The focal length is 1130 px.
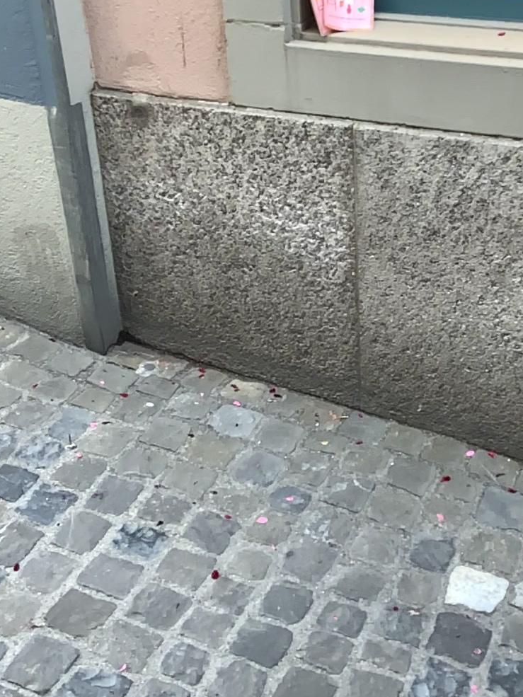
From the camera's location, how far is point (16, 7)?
230 cm

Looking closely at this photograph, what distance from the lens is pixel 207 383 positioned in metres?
2.58

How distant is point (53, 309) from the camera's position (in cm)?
268

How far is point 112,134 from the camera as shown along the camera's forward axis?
8.03 ft

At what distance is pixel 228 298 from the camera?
2514mm

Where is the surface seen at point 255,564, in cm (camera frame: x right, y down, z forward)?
(-1, 40, 212)

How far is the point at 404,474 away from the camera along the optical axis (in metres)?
2.32

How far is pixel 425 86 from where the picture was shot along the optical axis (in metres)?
2.07

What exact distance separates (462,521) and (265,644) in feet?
1.58

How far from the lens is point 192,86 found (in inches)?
90.8

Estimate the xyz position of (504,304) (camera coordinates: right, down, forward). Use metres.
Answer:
(0.48, -0.09, 2.19)

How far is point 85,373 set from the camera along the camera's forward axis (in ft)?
8.53

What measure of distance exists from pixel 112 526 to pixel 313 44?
100 cm

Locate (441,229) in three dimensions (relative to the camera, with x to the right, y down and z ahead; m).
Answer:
(0.35, -0.23, 2.18)
